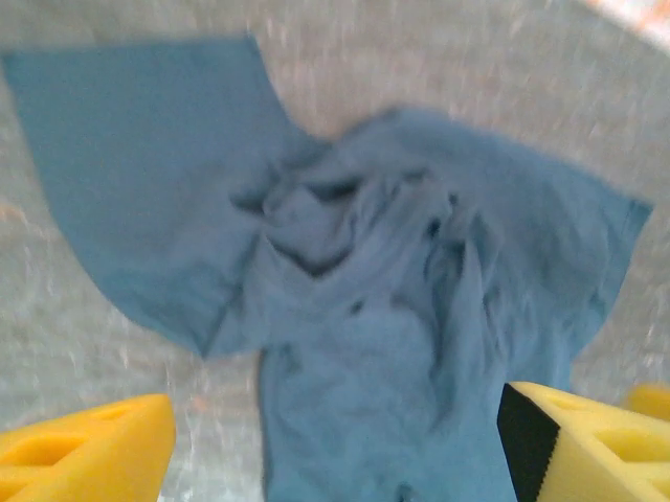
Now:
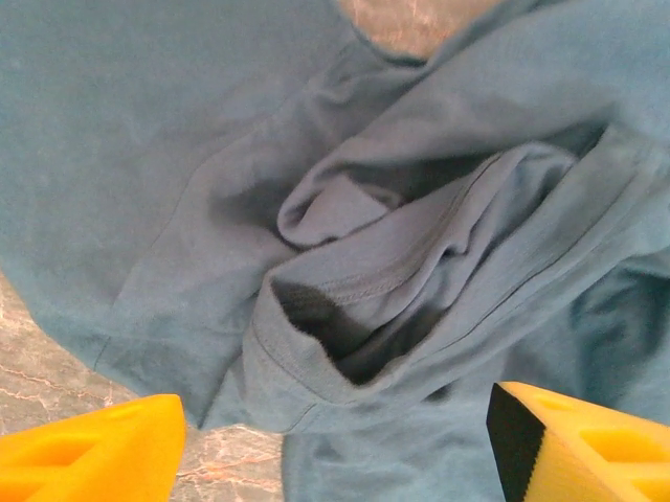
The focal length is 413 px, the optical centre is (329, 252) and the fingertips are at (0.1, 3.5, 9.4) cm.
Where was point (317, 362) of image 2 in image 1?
[293, 272]
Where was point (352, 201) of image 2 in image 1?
[303, 198]
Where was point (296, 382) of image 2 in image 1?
[280, 289]
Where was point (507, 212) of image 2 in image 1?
[379, 203]
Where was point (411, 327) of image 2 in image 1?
[340, 258]
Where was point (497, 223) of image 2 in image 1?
[375, 207]
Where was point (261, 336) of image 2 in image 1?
[259, 266]
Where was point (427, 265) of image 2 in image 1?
[344, 223]
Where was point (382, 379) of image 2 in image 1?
[328, 278]
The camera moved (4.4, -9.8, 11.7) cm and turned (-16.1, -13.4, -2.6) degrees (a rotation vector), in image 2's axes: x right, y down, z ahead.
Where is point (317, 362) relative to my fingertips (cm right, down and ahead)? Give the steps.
In image 1: (293, 272)
Lens distortion: small
Corrected for the turn = (293, 272) rotated by (16.1, 13.4, 2.6) degrees = (393, 154)
Parallax in y = 154 − 362 = -208 px
Pixels from centre = 154 − 252 = -98 px
Depth = (focal length × move down − pixels from centre × move ahead) ÷ parallax = (413 × (-9.8) − (-98) × 11.7) ÷ (-208) = (-4047.4 − (-1146.6)) ÷ (-208) = -2900.8 ÷ (-208) = 13.9 cm
Right of the camera = (x − centre x) × depth ÷ focal length = (317 − 329) × 13.9 ÷ 413 = -0.4 cm
Down from the camera = (y − centre y) × depth ÷ focal length = (362 − 252) × 13.9 ÷ 413 = 3.7 cm
Offset = (right, down, depth) − fingertips = (-0.4, 3.7, 13.9) − (0.1, 3.5, 9.4) = (-0.5, 0.2, 4.5) cm
Between the fingers? no
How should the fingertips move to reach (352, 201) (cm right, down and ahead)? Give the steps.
In image 1: (303, 198)
Lens distortion: small
Corrected for the turn = (303, 198) rotated by (16.1, 13.4, 2.6) degrees = (408, 71)
Parallax in y = 71 − 201 = -130 px
Pixels from centre = 71 − 252 = -181 px
Depth = (focal length × move down − pixels from centre × move ahead) ÷ parallax = (413 × (-9.8) − (-181) × 11.7) ÷ (-130) = (-4047.4 − (-2117.7)) ÷ (-130) = -1929.7 ÷ (-130) = 14.8 cm
Right of the camera = (x − centre x) × depth ÷ focal length = (352 − 329) × 14.8 ÷ 413 = 0.8 cm
Down from the camera = (y − centre y) × depth ÷ focal length = (201 − 252) × 14.8 ÷ 413 = -1.8 cm
Offset = (right, down, depth) − fingertips = (0.8, -1.8, 14.8) − (0.1, 3.5, 9.4) = (0.7, -5.3, 5.4) cm
Between the fingers? no
